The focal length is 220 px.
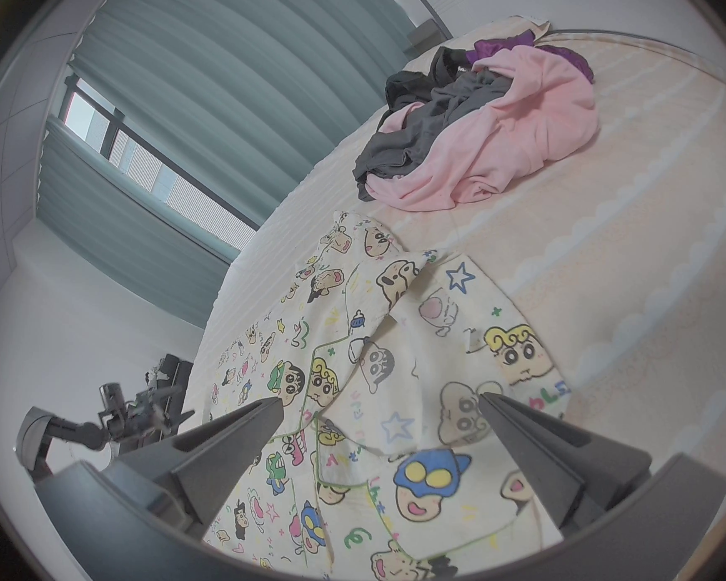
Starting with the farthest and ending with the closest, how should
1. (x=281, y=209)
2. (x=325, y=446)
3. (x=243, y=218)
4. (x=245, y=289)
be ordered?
(x=243, y=218)
(x=281, y=209)
(x=245, y=289)
(x=325, y=446)

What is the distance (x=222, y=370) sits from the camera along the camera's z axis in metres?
0.486

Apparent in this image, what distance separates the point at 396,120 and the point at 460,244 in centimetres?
26.2

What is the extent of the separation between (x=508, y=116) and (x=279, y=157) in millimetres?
1481

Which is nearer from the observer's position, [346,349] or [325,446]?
[325,446]

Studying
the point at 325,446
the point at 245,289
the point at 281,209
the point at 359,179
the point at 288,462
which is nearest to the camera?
the point at 325,446

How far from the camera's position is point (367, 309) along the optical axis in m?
0.205

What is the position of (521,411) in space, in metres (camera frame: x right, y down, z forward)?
(0.057, 0.044, 0.061)

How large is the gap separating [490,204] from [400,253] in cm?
10.6

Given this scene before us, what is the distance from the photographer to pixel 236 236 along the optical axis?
164.2 centimetres

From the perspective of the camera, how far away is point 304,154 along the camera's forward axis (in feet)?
4.142

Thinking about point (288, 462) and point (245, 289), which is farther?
point (245, 289)

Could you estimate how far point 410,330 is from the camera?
0.162 metres

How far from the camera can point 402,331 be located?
18.5cm

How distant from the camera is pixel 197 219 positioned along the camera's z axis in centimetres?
146.9

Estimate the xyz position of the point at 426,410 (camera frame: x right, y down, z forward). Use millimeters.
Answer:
(40, 77, 125)

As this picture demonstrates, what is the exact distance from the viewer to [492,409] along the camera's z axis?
7.3 centimetres

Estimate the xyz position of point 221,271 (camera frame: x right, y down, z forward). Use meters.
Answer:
(-1.286, -0.172, 1.775)

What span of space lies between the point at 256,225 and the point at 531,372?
187.2cm

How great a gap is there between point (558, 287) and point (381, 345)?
15.0 centimetres

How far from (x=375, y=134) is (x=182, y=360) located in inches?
104.53

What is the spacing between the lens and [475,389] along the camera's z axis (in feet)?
0.398

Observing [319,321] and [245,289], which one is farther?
[245,289]
